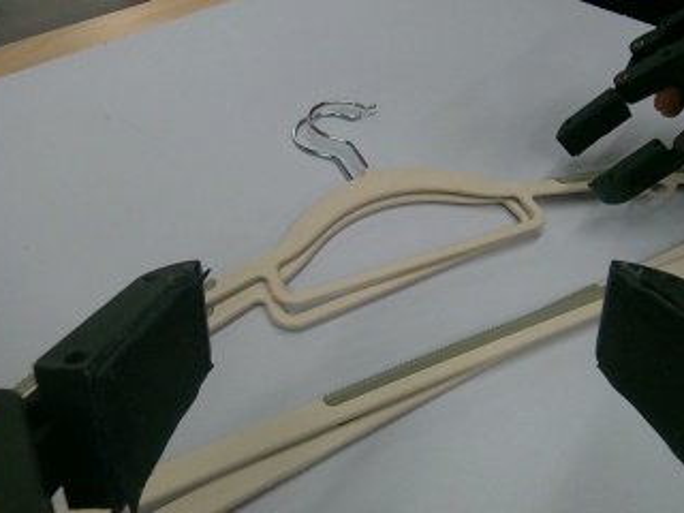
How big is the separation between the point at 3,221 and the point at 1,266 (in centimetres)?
3.4

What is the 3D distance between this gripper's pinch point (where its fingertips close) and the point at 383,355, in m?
0.10

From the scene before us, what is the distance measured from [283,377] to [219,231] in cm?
9.3

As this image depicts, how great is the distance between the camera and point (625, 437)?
0.18 meters

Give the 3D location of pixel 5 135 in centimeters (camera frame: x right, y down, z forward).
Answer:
(-21.6, -7.8, 30.2)

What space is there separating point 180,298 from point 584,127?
0.27 m

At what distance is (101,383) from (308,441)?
0.436ft

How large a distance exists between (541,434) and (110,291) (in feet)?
0.67

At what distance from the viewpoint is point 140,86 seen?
342mm

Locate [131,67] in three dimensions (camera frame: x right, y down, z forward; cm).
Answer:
(-16.1, -14.5, 35.8)

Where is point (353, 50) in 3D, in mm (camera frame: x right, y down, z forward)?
(10, -171, 384)

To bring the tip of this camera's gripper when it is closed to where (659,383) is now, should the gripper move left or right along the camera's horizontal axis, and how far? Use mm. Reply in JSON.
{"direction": "right", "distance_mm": 41}

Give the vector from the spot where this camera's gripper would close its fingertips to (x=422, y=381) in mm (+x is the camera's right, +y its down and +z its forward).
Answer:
(21, 46, 84)

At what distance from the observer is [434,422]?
189mm

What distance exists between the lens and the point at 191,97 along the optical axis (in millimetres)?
334

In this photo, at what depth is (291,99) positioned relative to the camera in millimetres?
337

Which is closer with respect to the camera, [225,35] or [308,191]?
[308,191]

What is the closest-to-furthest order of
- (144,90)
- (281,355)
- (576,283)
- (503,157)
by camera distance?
(281,355) < (576,283) < (503,157) < (144,90)

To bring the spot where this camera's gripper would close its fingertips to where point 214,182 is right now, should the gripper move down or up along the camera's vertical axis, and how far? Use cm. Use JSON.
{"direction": "up", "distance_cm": 5.1}

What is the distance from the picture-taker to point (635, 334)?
0.267ft

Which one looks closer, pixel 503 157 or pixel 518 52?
pixel 503 157

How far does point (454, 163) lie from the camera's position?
0.966ft

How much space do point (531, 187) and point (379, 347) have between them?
142 mm

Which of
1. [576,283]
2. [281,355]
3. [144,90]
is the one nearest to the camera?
[281,355]

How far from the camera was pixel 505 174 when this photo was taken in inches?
11.36

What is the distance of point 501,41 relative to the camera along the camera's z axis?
0.40 meters

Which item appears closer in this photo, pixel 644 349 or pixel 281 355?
pixel 644 349
